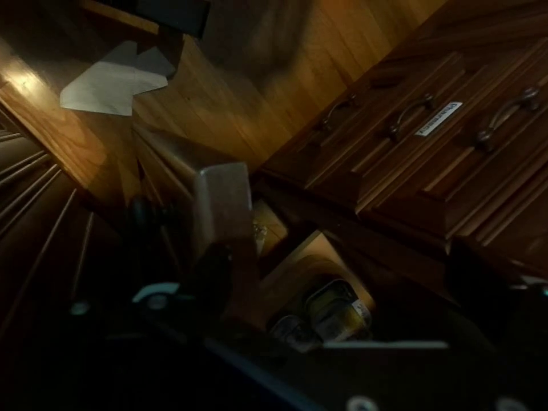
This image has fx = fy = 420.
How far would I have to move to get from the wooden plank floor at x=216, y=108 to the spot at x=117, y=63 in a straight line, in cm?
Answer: 24.4 cm.
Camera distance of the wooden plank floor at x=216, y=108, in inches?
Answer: 40.0 in.
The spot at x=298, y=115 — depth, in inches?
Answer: 42.4 in.
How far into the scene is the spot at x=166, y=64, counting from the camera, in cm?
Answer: 95.1 cm.
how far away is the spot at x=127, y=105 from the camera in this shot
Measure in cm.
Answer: 96.4 cm.
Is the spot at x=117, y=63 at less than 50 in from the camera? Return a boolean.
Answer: True
